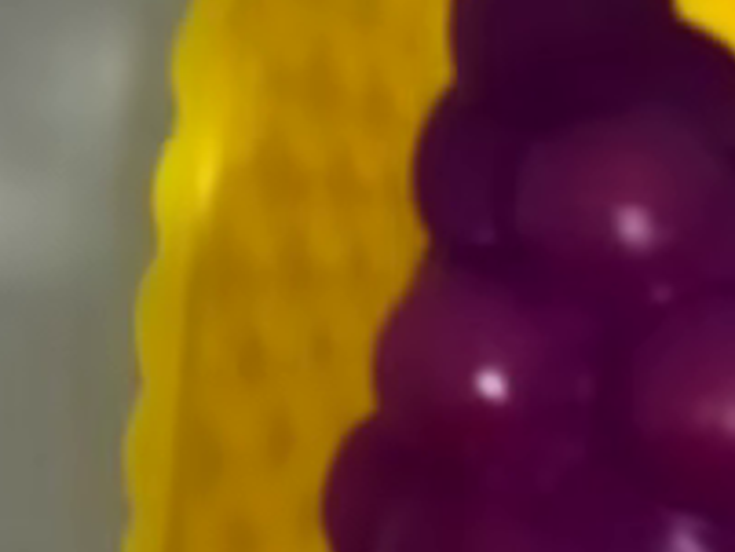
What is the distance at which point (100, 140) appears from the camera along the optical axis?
1.025 ft

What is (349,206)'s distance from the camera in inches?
9.44

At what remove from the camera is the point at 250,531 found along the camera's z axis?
20.6 centimetres

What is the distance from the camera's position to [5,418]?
318mm

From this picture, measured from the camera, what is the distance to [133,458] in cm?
18.4

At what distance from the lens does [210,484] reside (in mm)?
191

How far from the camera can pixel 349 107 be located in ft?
0.770
